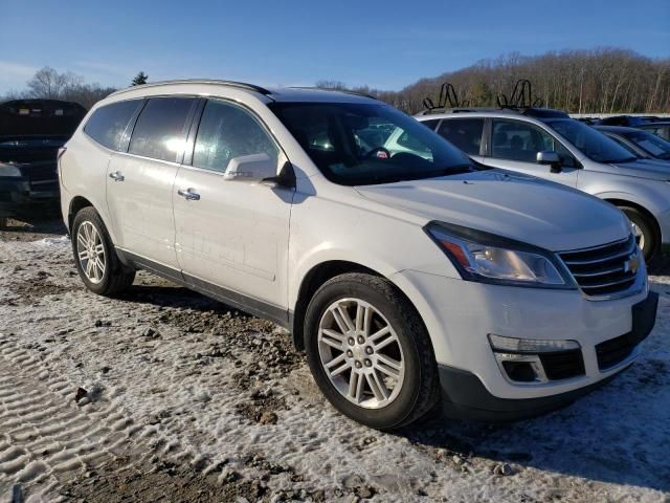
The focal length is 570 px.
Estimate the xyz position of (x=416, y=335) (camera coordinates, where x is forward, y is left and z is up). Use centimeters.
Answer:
(262, -37, -39)

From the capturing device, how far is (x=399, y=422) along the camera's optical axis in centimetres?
279

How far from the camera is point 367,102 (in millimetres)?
4309

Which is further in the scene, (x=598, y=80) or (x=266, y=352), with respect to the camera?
(x=598, y=80)

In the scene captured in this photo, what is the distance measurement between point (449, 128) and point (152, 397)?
5.44 metres

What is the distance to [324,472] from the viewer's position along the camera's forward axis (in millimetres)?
2596

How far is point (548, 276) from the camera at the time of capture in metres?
2.52

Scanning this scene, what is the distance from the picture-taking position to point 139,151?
441cm

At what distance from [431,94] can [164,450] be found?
52.9 meters

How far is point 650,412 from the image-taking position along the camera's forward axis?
308cm

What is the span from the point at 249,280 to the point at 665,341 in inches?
118

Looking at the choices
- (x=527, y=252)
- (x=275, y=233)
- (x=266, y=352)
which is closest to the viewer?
(x=527, y=252)

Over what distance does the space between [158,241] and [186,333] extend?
719 millimetres

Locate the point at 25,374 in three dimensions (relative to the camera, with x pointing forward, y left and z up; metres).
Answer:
(3.55, 1.94, -0.77)

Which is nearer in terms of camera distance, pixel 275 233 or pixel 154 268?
pixel 275 233

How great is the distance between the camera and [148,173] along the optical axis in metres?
4.18

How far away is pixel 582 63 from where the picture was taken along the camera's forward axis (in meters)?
77.6

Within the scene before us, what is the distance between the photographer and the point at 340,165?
3.37 meters

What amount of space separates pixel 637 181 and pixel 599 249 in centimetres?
399

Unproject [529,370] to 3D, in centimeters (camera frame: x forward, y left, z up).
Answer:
(254, -87, -53)

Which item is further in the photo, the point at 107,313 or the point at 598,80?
the point at 598,80

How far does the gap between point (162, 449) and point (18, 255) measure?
4.88 meters

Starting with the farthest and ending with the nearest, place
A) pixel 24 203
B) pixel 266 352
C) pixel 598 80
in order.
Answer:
pixel 598 80 > pixel 24 203 > pixel 266 352
